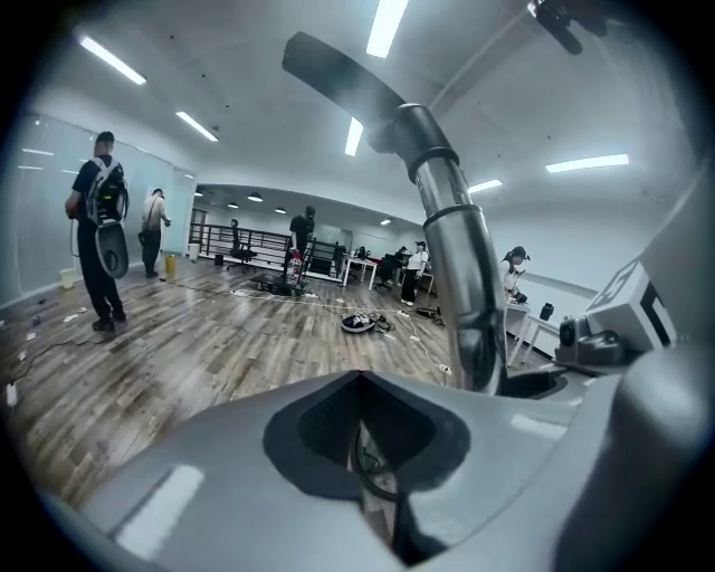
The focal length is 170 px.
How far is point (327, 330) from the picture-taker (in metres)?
1.939

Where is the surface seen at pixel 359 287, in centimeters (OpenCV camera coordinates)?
(0.8, 0.2, 446.5)

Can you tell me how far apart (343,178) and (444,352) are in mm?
4269

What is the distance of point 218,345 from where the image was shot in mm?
1140

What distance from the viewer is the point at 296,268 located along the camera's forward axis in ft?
8.907

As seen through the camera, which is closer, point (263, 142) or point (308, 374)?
point (308, 374)

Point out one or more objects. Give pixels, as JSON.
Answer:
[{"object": "backpack machine", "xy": [98, 222]}, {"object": "wand", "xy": [458, 279]}]

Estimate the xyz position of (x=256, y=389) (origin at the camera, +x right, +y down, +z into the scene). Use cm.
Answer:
(-66.7, 66.4, 90.3)

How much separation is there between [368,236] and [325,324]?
4.145m

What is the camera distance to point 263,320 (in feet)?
5.789

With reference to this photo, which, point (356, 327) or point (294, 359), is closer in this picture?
point (294, 359)

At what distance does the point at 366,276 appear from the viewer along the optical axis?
5739mm

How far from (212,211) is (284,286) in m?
4.755

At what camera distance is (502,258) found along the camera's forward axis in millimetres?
3414

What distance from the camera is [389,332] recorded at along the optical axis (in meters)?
2.223

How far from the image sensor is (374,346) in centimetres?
179.1

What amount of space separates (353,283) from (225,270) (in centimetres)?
330.1

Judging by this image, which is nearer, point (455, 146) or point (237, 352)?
point (237, 352)
